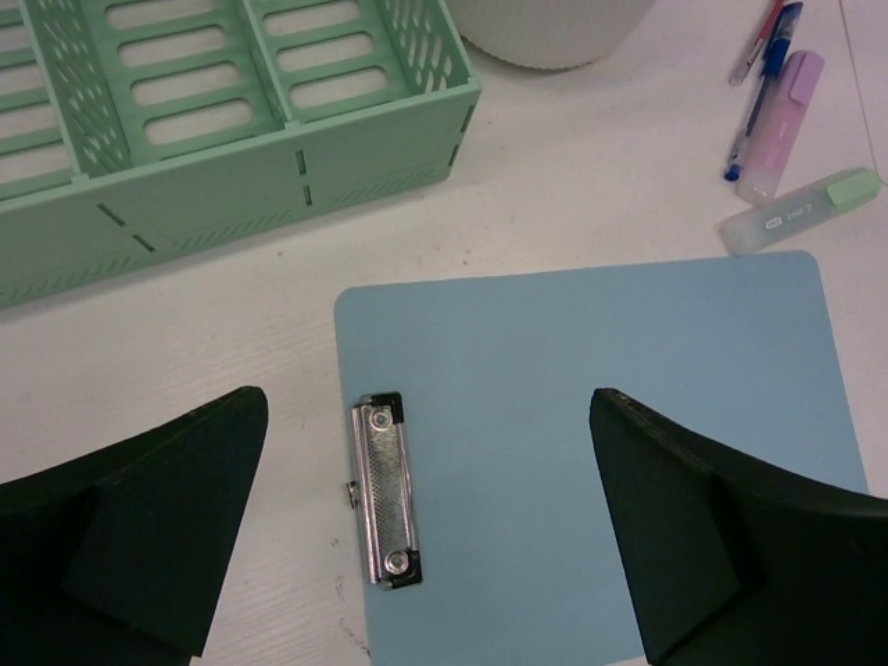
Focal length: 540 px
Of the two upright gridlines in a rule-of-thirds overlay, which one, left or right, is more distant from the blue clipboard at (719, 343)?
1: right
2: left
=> 2
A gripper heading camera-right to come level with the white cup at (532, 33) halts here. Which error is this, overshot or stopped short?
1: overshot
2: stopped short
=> 2
